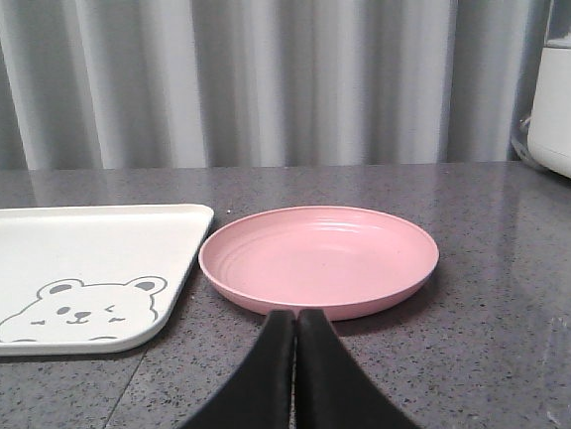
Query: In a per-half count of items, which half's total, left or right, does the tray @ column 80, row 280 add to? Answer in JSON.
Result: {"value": "left"}
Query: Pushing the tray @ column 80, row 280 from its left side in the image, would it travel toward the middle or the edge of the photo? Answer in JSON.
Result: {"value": "the middle"}
